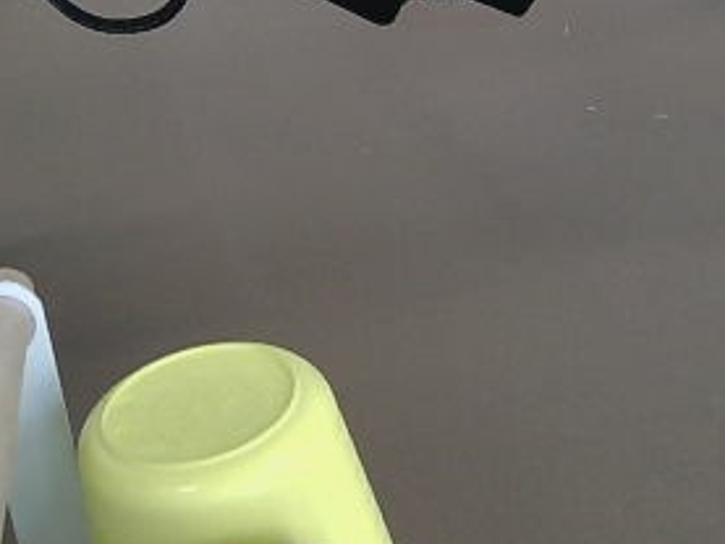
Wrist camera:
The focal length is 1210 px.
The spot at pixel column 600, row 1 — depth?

943 mm.

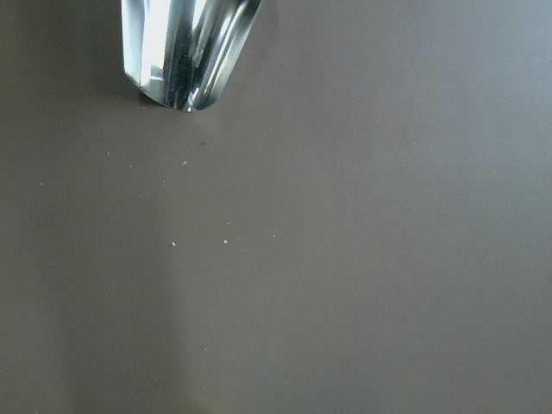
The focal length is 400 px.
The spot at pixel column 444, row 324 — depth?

326 mm.

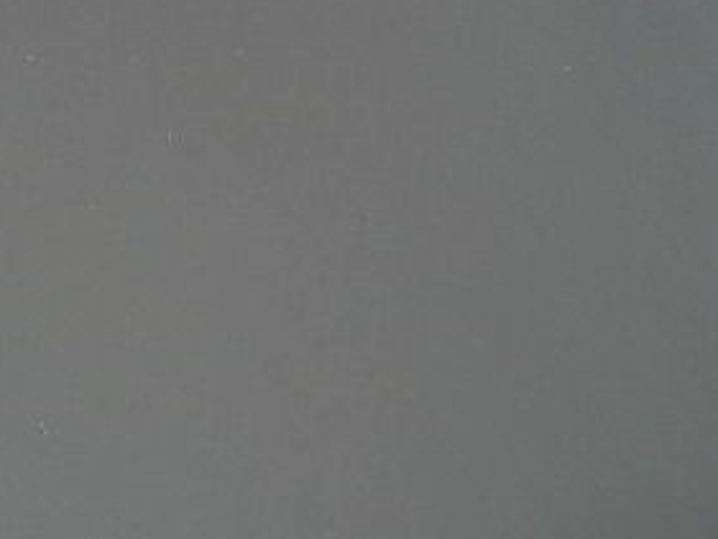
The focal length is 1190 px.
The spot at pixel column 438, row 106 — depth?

346 mm.

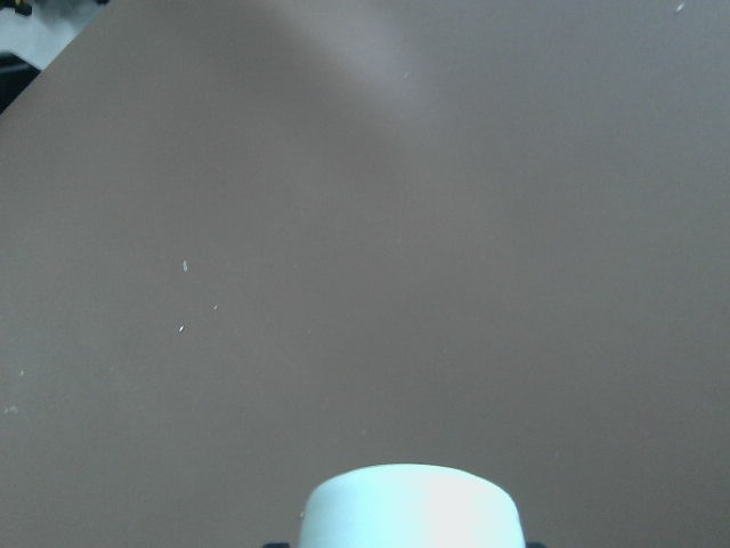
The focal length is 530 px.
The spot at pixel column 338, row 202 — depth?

343 mm.

